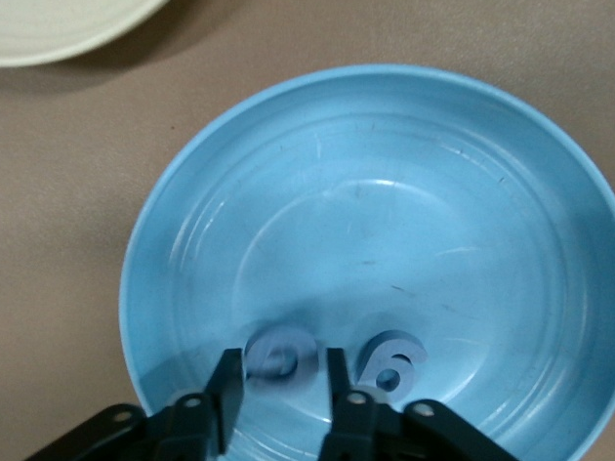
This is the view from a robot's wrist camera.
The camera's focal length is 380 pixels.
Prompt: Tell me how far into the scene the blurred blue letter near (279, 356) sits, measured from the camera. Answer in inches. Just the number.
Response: 6.2

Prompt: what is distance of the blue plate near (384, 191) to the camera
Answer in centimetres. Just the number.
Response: 15.6

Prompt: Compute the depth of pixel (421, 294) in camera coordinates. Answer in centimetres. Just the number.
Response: 16.5

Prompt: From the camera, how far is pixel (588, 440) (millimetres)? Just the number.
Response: 149

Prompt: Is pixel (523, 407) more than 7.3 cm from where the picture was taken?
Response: Yes

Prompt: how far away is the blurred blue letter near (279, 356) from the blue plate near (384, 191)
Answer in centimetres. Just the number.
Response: 8.1

